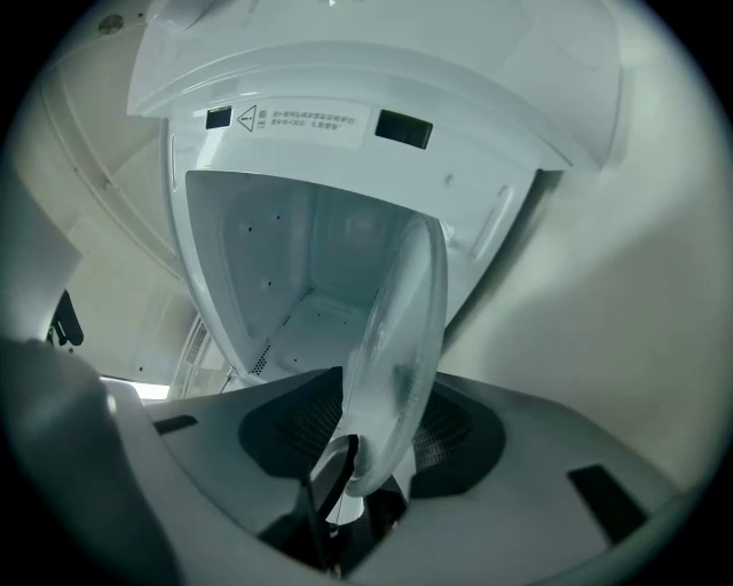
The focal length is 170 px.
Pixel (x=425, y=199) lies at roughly 7.0 centimetres from the camera.
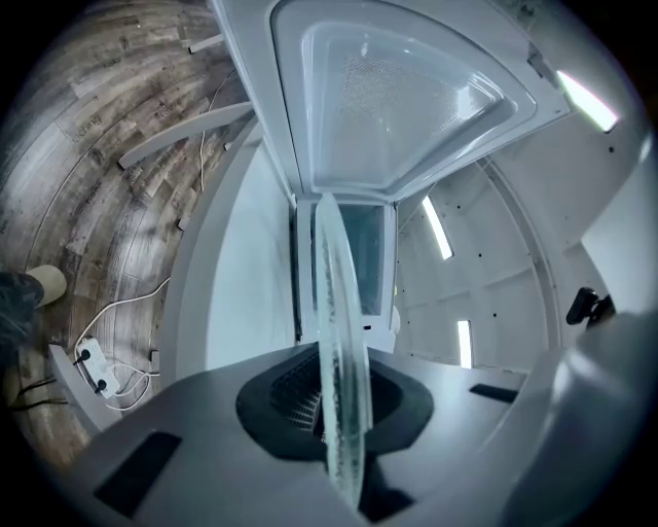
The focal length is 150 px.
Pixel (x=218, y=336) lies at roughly 7.4 centimetres from the camera.
